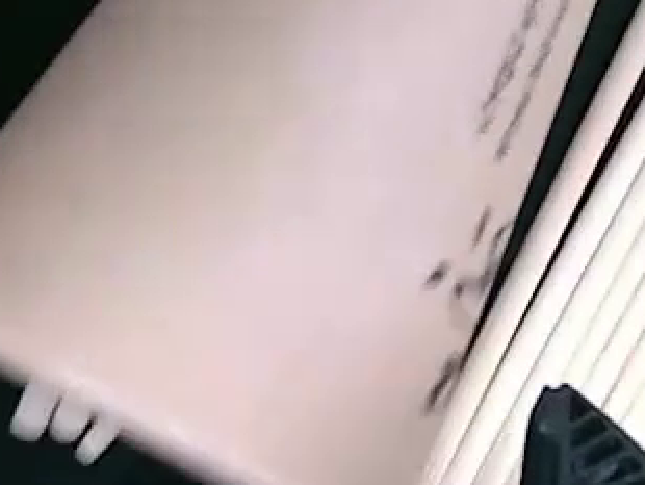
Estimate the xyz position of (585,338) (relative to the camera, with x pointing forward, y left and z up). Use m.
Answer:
(0.181, -0.051, -0.018)

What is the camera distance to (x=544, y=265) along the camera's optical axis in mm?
177

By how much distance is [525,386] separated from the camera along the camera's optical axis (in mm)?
179

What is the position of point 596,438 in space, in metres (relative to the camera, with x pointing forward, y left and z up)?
(0.115, -0.034, -0.024)

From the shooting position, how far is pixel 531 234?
6.96 inches

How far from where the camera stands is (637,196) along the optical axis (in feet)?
0.592

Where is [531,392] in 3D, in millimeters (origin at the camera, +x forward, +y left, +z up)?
(180, -40, -29)

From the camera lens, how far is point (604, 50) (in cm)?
17.7

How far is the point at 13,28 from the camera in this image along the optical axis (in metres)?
0.155

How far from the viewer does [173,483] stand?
4.48 inches

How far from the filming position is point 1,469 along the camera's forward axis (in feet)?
0.521

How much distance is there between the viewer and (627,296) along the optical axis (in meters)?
0.183
